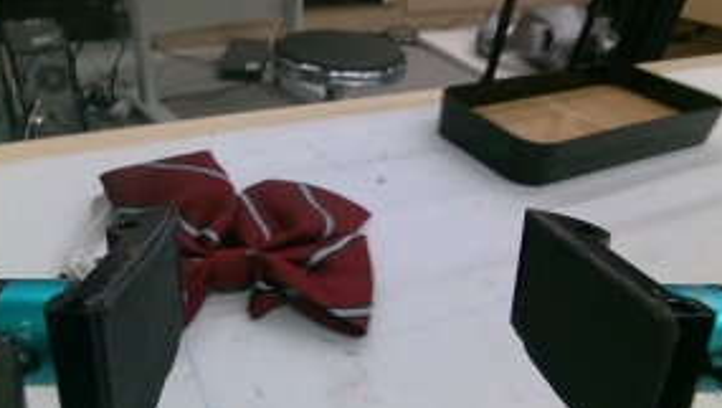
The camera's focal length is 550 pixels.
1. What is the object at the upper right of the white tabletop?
It is a black tray with raised sides and a brown bottom.
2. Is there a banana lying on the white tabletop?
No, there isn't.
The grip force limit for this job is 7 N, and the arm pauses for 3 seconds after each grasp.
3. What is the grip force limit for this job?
The grip force limit is 7 N.
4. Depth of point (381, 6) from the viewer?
about 115.9 in
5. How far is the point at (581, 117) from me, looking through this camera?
about 17.2 in
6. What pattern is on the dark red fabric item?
Light grey stripes
